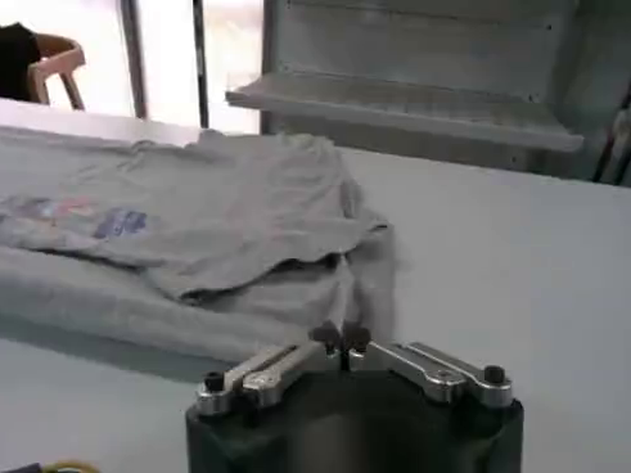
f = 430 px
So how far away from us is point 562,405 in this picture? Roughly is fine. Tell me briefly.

I'd say 216 millimetres.

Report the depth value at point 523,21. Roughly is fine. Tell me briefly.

It's roughly 1213 millimetres from the lens.

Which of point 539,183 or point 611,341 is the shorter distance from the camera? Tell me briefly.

point 611,341

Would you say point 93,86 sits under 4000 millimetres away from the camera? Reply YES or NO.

YES.

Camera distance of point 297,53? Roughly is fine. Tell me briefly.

1412 millimetres.

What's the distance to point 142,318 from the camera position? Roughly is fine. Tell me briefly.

Roughly 246 millimetres from the viewpoint.

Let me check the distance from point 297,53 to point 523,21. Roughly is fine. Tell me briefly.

It's about 691 millimetres.

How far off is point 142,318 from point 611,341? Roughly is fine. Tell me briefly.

290 millimetres

